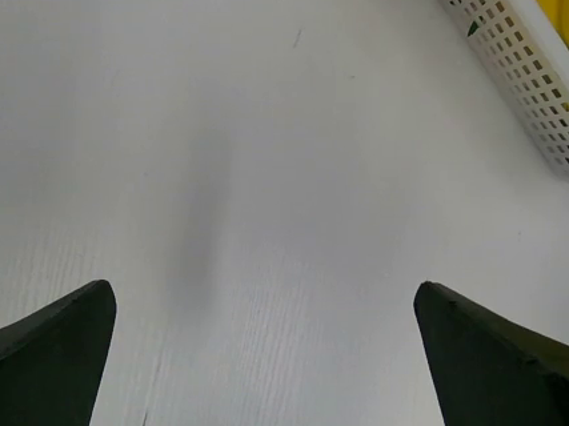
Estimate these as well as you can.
If this photo were printed on thin paper, held up to a light and viewed from the back, on which side would the tray at pixel (512, 40) be: left or right?
A) left B) right
Answer: A
Suppose I mirror this picture across its vertical axis. Would the tray at pixel (512, 40) then appear on the right or left?
A) right B) left
Answer: B
